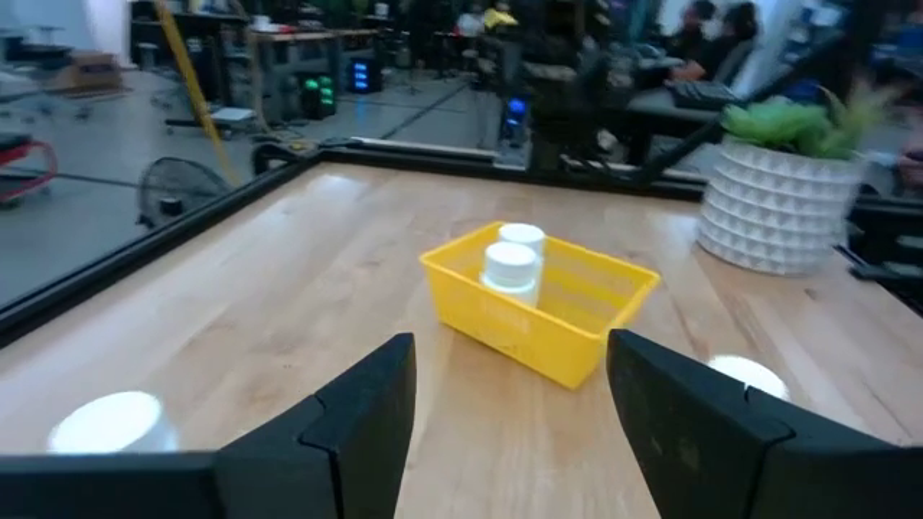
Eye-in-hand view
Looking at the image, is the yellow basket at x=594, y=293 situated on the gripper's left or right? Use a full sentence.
To center on the yellow basket at x=594, y=293, the arm must translate right.

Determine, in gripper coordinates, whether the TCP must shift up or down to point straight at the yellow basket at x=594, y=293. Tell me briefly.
Move down.

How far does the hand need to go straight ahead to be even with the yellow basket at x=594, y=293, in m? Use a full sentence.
Ignoring sideways offset, the yellow basket at x=594, y=293 is ahead of the fingertips along the gripper's pointing direction by 0.258 metres.

